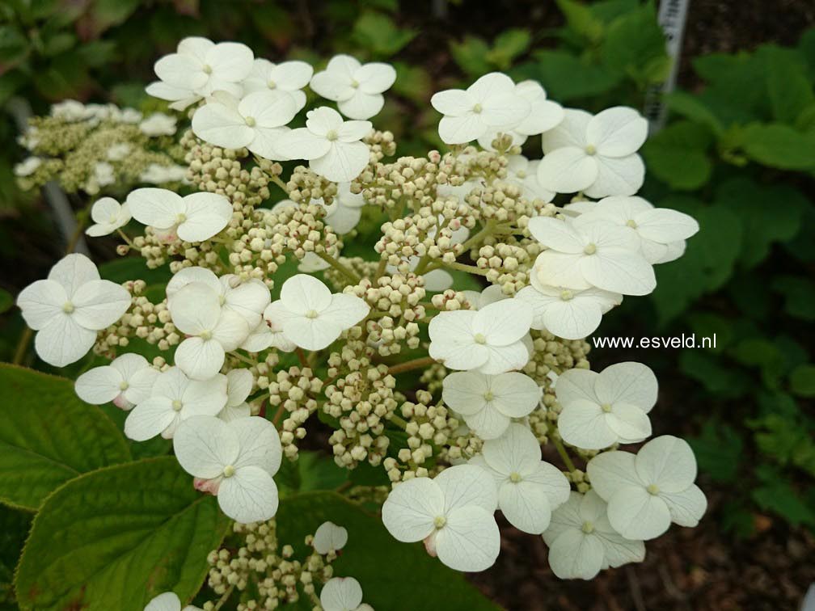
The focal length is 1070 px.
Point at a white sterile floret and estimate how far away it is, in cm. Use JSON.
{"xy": [591, 257], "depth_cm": 27.2}
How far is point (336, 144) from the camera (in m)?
0.29
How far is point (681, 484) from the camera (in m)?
0.28
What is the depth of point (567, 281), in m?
0.27
